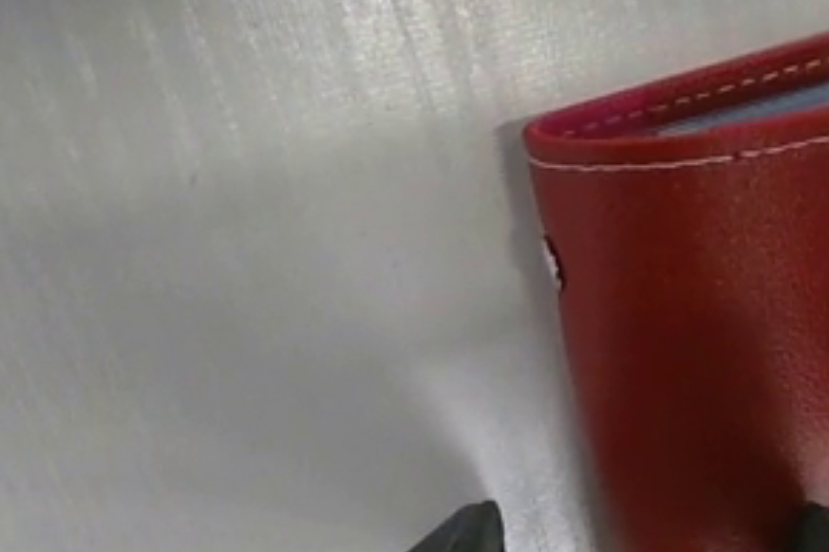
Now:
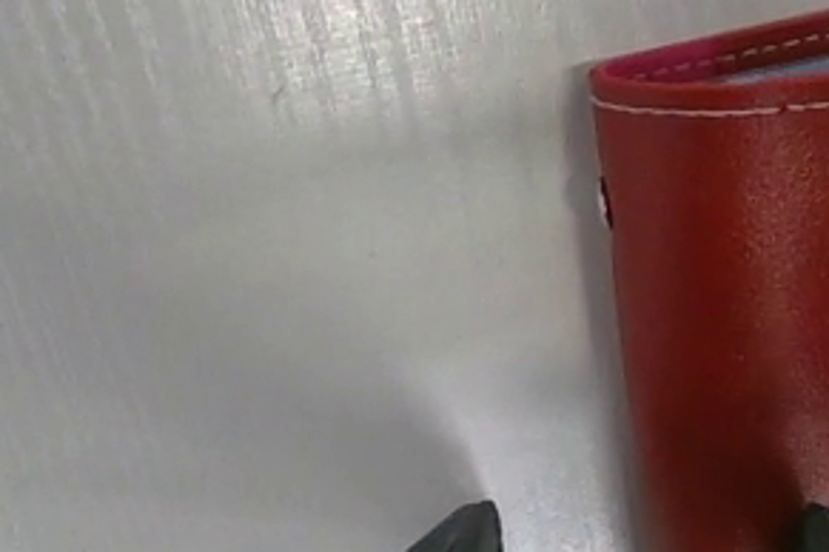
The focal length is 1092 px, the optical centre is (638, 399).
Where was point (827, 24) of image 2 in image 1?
[764, 65]
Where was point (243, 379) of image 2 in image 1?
[185, 453]
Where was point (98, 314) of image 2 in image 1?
[33, 400]
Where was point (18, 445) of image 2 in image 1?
out of view
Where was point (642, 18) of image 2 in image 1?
[568, 73]
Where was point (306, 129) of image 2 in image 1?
[228, 208]
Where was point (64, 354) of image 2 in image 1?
[2, 440]
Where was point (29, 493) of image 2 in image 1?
out of view
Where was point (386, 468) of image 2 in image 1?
[336, 529]
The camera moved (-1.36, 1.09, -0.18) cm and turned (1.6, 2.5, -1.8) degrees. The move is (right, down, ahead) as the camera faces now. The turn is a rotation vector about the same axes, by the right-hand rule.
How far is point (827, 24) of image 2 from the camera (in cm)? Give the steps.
In image 1: (764, 65)
Lens distortion: small
Corrected for the turn = (764, 65) rotated by (-1.6, -2.5, 1.8) degrees = (725, 103)
Parallax in x = 725 - 827 = -102 px
Pixels from centre = 725 - 638 = 87 px
Depth = (focal length * move right - pixels from centre * move ahead) / parallax = (1092 * (-1.36) - 87 * (-0.18)) / (-102) = (-1485.12 - (-15.66)) / (-102) = -1469.46 / (-102) = 14.4 cm
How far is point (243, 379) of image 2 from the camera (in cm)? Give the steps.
In image 1: (185, 453)
Lens distortion: small
Corrected for the turn = (185, 453) rotated by (-1.6, -2.5, 1.8) degrees = (125, 470)
Parallax in x = 125 - 243 = -118 px
Pixels from centre = 125 - 638 = -513 px
Depth = (focal length * move right - pixels from centre * move ahead) / parallax = (1092 * (-1.36) - (-513) * (-0.18)) / (-118) = (-1485.12 - 92.34) / (-118) = -1577.46 / (-118) = 13.4 cm
